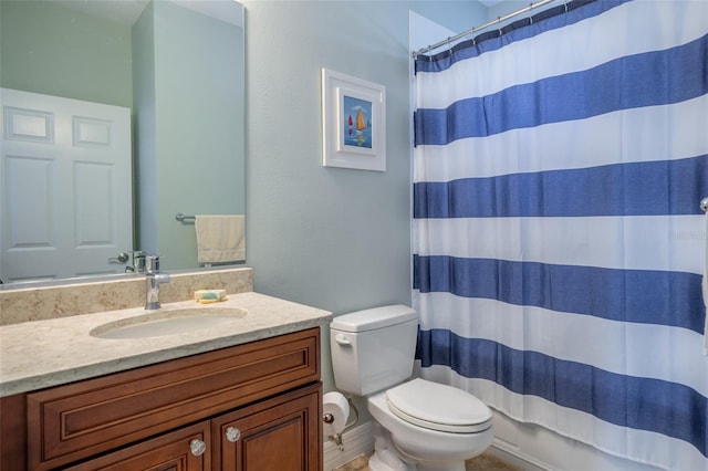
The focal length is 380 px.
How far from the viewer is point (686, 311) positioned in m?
1.28

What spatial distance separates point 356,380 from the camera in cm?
167

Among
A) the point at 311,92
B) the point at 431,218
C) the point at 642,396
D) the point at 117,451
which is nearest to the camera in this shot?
the point at 117,451

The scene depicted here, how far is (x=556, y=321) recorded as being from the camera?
5.23 feet

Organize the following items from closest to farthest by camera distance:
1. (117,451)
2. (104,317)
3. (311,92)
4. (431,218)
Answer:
(117,451)
(104,317)
(311,92)
(431,218)

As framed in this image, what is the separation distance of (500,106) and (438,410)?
1364 mm

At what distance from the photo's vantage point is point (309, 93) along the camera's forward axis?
170 cm

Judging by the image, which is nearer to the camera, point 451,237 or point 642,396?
point 642,396

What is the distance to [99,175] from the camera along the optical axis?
3.96ft

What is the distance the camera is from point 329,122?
5.75 ft

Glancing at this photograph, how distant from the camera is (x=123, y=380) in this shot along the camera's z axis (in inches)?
31.2

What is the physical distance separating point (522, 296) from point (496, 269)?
0.57 ft

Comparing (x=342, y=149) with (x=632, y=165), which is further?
(x=342, y=149)

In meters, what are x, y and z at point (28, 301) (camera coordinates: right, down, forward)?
(-0.94, 0.19, 1.09)

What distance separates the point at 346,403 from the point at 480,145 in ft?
4.43

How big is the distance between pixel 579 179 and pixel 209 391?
1521 millimetres

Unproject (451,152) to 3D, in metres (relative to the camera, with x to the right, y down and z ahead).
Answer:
(0.51, -0.43, 1.96)

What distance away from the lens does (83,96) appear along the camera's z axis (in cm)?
117

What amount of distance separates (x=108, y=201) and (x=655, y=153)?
1.87 meters

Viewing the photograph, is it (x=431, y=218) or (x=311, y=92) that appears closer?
(x=311, y=92)

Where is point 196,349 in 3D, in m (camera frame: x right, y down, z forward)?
(-0.37, 0.27, 0.88)

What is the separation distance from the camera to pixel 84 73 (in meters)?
1.17

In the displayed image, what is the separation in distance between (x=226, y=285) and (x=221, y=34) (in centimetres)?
96
